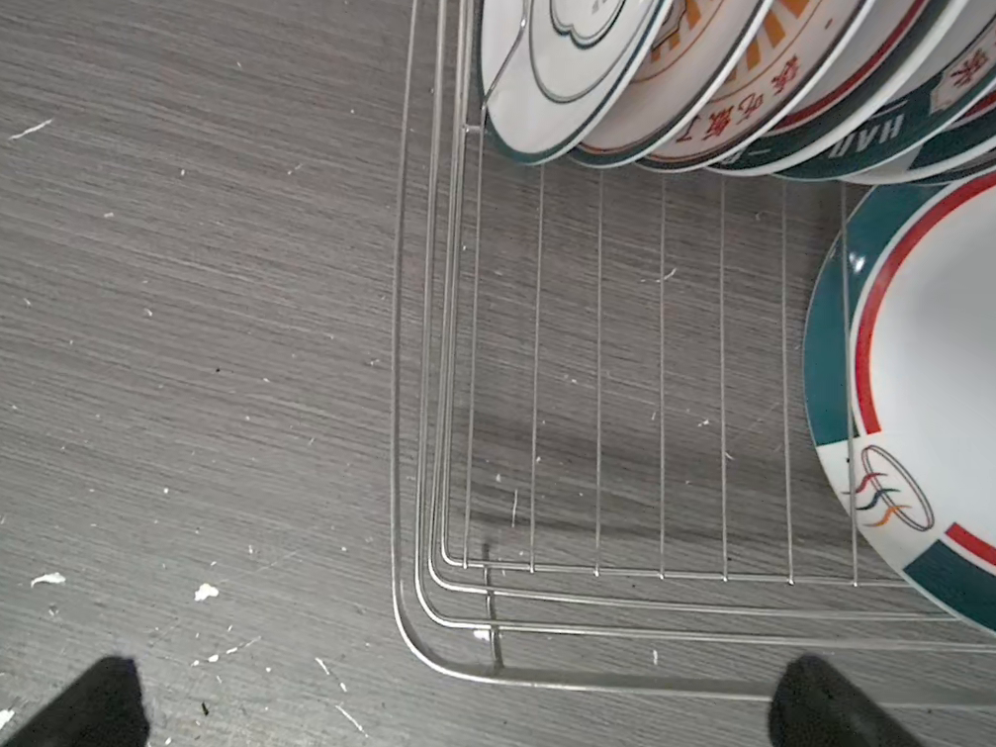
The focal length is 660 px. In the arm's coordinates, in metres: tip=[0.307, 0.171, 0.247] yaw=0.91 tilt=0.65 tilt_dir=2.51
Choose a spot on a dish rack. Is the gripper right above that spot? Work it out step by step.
Dish rack: pixel (450, 429)
Where the gripper would land: (469, 514)
Error right in the picture ~ -0.009 m
Error up in the picture ~ 0.038 m
Picture right, in the arm's axes = (cos(yaw), sin(yaw)) = (cos(0.91), sin(0.91)) = (0.614, 0.790)
Picture up, in the arm's axes = (-sin(yaw), cos(yaw)) = (-0.790, 0.614)
Move = error right * picture right + error up * picture up = -0.009 * (0.614, 0.790) + 0.038 * (-0.790, 0.614) = (-0.036, 0.016) m
Goal = tip + move = (0.307, 0.171) + (-0.036, 0.016) = (0.271, 0.187) m
Length of the move = sqrt((-0.036)**2 + 0.016**2) = 0.039 m
Lined up (within 0.02 m)? 0.039 >= 0.02, so no
